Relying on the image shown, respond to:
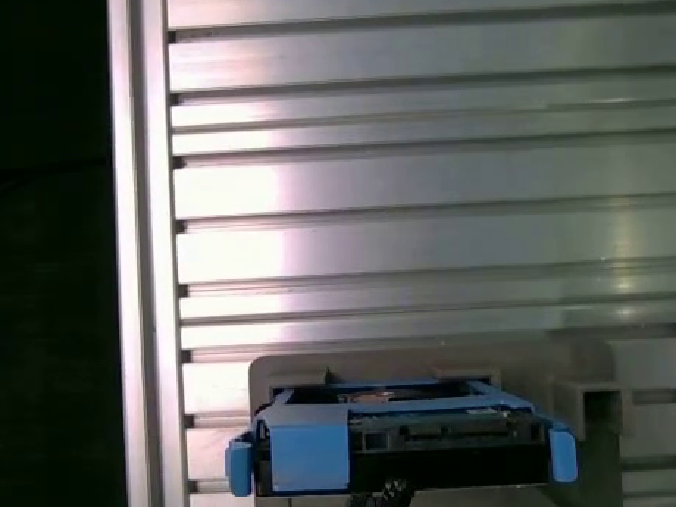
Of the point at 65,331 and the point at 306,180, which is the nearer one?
the point at 306,180

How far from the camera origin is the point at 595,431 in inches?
13.23

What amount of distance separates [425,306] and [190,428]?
0.161 metres

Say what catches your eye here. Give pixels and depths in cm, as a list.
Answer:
- disk (400, 440): 19.3 cm

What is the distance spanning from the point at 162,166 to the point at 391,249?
0.150 metres

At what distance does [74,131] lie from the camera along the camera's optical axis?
1203 millimetres

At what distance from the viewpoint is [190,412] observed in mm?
347

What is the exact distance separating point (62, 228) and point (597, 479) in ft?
3.671

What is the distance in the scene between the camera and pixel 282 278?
0.354 m

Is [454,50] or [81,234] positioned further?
[81,234]

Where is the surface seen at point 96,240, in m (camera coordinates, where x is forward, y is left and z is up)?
(1.174, 0.487, 0.026)

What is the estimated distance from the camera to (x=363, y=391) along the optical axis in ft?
0.986

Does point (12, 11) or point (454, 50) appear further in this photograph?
point (12, 11)

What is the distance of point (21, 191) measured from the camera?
118.8 cm

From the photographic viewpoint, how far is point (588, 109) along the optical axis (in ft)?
1.179

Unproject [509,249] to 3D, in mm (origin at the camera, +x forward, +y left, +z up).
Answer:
(353, -104, 2)

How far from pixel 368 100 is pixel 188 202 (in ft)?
0.414

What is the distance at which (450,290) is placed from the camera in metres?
0.352
